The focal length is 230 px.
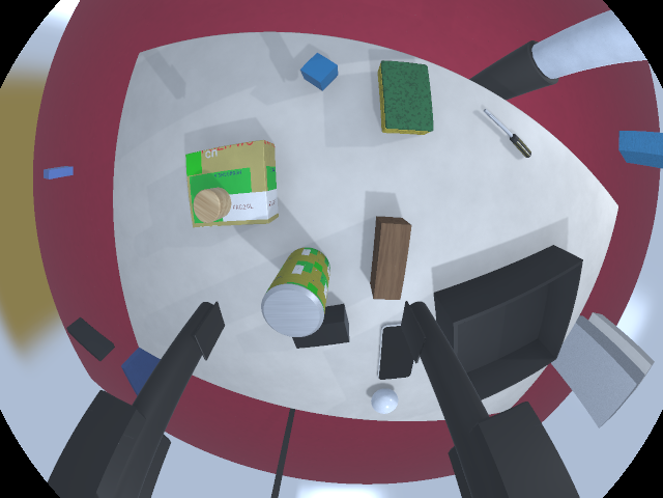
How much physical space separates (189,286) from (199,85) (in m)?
0.348

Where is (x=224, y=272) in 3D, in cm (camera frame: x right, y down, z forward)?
(-17.6, 3.8, 34.8)

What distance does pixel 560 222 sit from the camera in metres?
0.284

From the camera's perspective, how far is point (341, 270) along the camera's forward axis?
0.335 metres

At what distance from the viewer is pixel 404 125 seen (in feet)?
0.770

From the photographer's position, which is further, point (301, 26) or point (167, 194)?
point (301, 26)

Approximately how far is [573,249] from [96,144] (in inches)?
102.84

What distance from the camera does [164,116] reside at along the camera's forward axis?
0.266m

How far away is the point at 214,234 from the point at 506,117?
49.8 centimetres

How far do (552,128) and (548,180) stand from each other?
52.83 inches

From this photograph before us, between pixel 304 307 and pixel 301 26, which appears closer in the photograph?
pixel 304 307

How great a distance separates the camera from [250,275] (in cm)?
34.6

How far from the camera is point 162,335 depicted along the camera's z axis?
0.417 metres

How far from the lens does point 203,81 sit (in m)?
0.249

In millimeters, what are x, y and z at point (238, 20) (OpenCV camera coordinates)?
(-525, -1294, 753)

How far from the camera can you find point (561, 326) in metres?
0.279

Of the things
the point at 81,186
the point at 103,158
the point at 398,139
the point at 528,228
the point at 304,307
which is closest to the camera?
the point at 304,307
